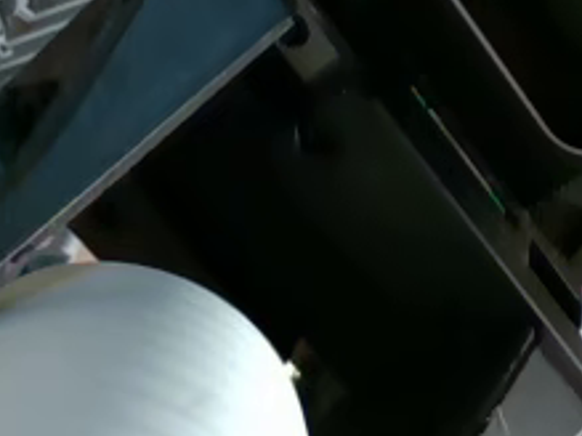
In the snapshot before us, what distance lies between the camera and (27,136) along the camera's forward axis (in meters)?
0.111

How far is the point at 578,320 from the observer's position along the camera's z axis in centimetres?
16.6

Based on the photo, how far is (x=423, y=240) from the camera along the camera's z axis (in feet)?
0.469

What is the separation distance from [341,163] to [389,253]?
1.8cm

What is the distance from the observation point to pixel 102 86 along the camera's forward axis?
109 millimetres

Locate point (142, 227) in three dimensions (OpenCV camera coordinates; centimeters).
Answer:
(-2.7, 0.2, 15.9)

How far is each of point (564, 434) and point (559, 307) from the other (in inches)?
0.93

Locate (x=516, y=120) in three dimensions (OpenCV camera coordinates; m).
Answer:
(0.037, -0.016, 0.142)

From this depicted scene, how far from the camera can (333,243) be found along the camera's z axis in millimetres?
149

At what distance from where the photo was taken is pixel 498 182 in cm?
15.3

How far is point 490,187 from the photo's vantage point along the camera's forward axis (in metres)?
0.151

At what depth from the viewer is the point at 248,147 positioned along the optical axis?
14.7 centimetres

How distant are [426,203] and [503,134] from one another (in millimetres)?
21

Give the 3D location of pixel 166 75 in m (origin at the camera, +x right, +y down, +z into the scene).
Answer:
(-0.016, -0.018, 0.113)

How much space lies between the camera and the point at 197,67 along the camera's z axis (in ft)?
0.380

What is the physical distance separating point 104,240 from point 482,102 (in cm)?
7.2

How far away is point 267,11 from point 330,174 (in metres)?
0.031
